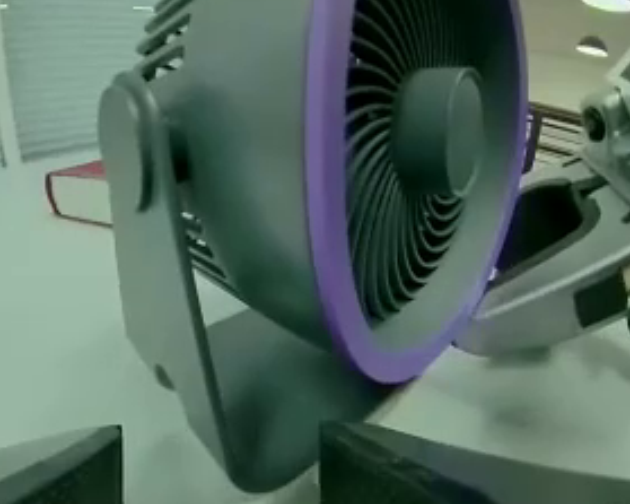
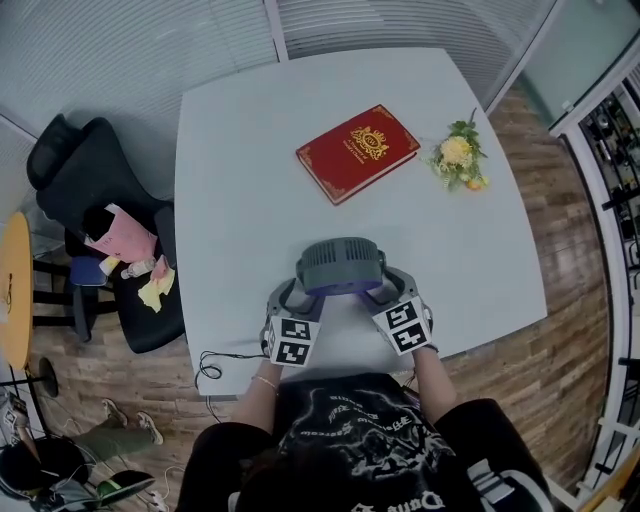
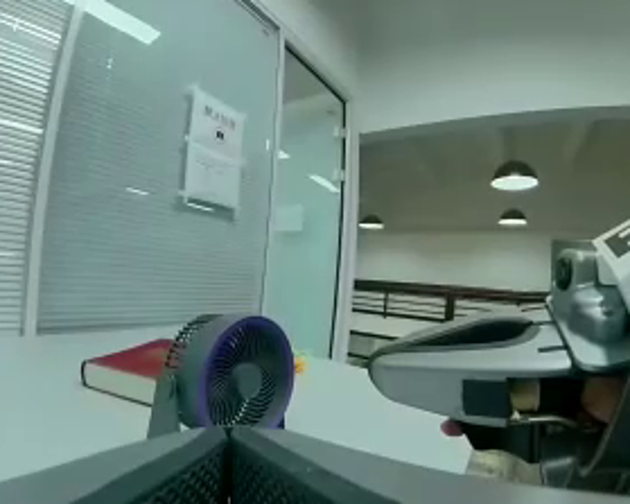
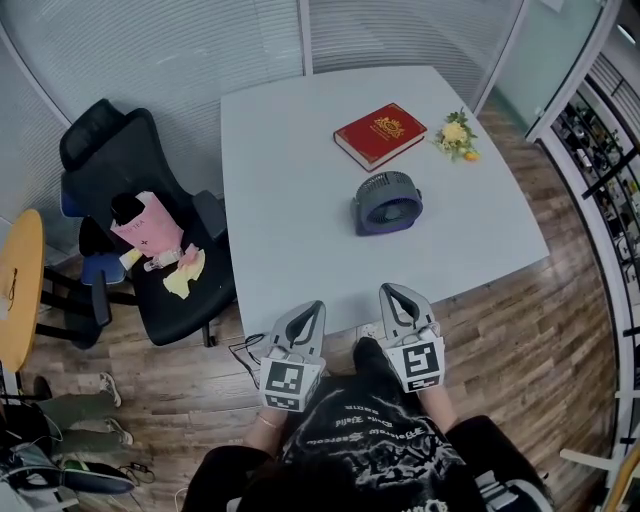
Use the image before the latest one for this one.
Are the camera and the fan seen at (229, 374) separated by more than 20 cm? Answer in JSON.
{"estimate": true}
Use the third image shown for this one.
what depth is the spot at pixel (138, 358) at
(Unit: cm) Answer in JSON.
{"estimate_cm": 58.3}
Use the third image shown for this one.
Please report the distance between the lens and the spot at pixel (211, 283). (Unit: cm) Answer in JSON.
{"estimate_cm": 138.8}
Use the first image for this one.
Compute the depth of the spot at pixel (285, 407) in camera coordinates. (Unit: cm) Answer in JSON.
{"estimate_cm": 13.7}
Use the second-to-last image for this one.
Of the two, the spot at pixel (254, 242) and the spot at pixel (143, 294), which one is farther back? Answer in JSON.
{"estimate": "spot at pixel (254, 242)"}
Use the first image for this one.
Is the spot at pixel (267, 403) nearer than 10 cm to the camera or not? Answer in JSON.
{"estimate": false}
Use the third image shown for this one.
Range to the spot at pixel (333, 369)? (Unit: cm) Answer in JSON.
{"estimate_cm": 86.3}
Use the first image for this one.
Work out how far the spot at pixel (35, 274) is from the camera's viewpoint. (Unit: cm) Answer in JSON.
{"estimate_cm": 19.7}
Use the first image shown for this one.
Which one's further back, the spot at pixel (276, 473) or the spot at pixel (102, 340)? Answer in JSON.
{"estimate": "spot at pixel (102, 340)"}
